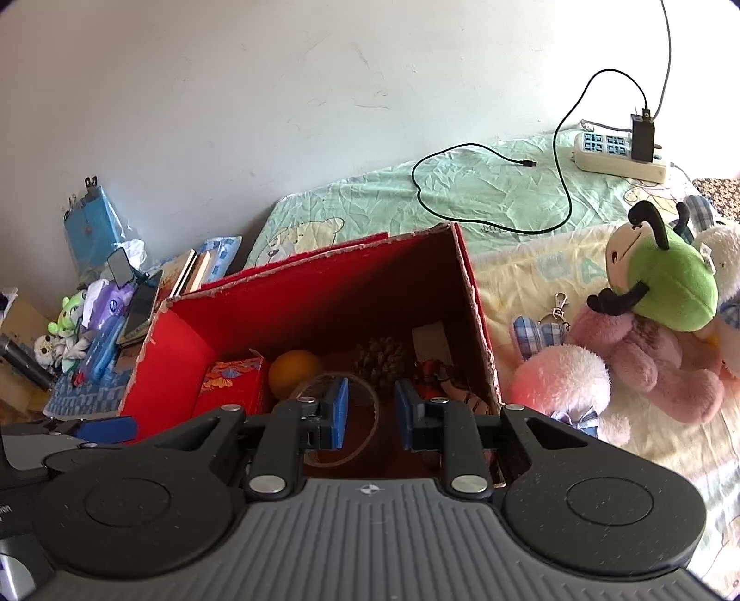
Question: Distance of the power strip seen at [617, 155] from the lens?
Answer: 40.0cm

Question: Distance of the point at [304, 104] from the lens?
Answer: 55.4cm

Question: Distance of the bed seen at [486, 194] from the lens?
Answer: 48.2cm

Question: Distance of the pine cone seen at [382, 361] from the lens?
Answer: 28.2cm

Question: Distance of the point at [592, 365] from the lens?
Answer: 19.9cm

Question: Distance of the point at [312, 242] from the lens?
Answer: 53.8cm

